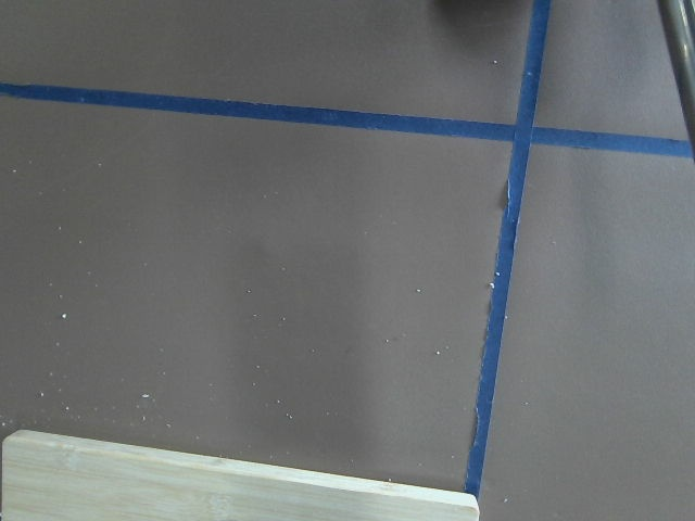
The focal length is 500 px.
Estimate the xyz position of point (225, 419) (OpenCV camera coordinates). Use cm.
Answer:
(-8.6, 11.2, 35.0)

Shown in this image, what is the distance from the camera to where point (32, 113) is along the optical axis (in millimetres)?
342

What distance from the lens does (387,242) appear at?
325mm

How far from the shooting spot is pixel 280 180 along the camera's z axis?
32.8cm

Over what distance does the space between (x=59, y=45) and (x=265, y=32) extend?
0.465 feet

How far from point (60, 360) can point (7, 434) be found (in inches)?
2.93

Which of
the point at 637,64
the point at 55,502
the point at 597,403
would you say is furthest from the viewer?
the point at 55,502

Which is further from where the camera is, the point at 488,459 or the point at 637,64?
the point at 488,459

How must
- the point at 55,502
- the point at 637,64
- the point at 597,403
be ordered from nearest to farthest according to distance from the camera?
the point at 637,64
the point at 597,403
the point at 55,502

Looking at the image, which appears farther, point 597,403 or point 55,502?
point 55,502

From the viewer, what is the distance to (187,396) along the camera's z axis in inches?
13.85

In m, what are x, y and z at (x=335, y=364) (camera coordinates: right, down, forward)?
(-0.009, 0.071, 0.338)

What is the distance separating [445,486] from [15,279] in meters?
0.33

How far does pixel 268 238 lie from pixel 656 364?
10.25 inches

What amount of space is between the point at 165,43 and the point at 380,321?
0.754 ft

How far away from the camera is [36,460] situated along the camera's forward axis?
0.35 m

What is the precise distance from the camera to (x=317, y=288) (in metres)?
0.33

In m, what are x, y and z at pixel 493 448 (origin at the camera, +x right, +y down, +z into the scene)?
(0.096, 0.126, 0.333)

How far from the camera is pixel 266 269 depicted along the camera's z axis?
13.23 inches

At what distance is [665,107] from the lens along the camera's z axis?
0.30 meters

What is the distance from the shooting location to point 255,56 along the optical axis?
321mm

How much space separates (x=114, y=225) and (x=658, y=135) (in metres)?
0.35

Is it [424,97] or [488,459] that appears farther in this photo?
[488,459]
